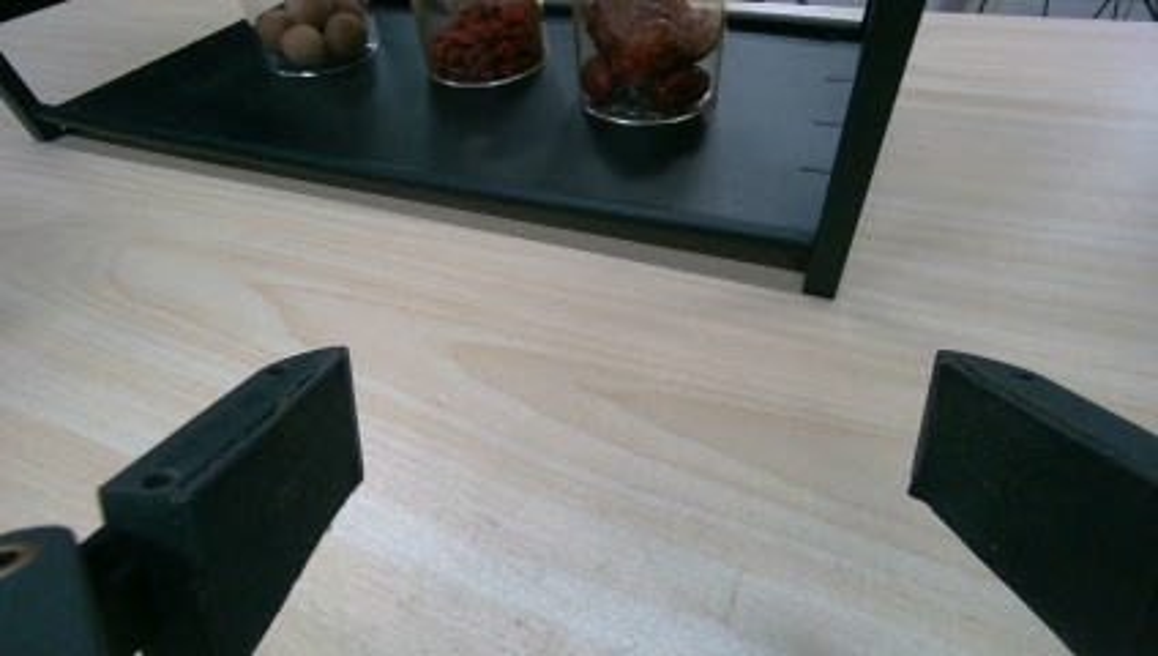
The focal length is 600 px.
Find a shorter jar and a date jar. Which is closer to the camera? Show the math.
Shorter jar: at (648, 42), depth ≈ 23.5 cm
Date jar: at (479, 34), depth ≈ 28.2 cm
Comparison: 23.5 < 28.2
Answer: shorter jar
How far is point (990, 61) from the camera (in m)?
0.302
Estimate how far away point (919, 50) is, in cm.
31.6
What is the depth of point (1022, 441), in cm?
7.3
